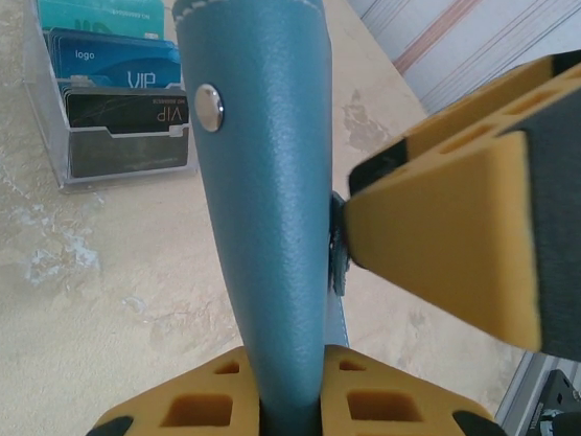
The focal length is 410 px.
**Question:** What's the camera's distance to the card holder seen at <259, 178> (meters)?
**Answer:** 0.06 meters

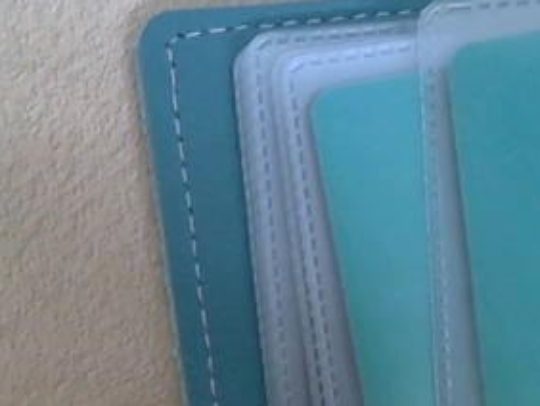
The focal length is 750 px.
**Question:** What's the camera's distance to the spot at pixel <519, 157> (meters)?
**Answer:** 0.09 meters

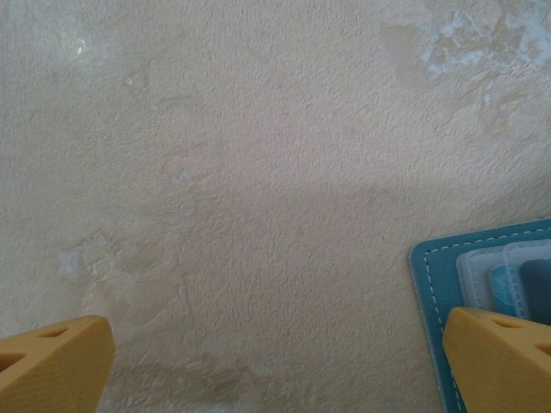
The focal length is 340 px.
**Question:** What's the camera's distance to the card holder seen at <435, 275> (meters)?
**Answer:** 0.09 meters

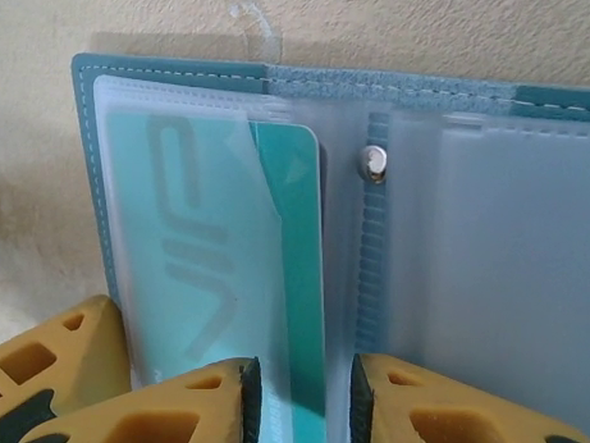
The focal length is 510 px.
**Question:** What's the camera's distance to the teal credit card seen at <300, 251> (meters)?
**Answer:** 0.09 meters

